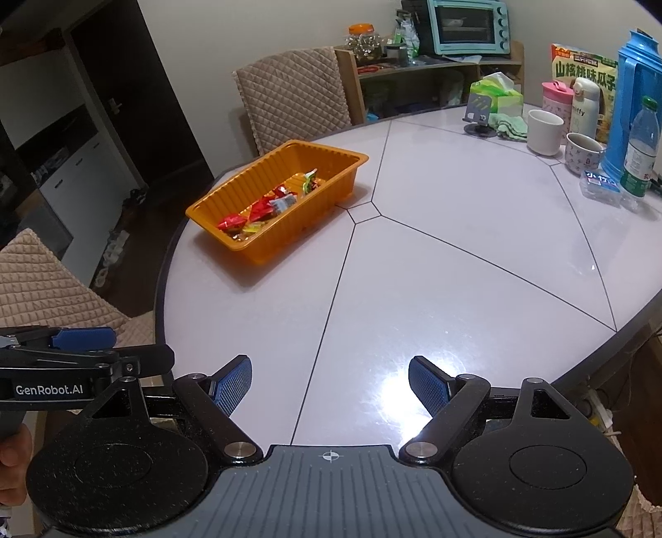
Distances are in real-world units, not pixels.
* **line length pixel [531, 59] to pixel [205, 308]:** 167.3 centimetres
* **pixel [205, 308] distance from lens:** 44.0 centimetres
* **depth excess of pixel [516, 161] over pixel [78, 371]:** 41.3 centimetres
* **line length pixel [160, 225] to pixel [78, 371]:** 247.3 centimetres
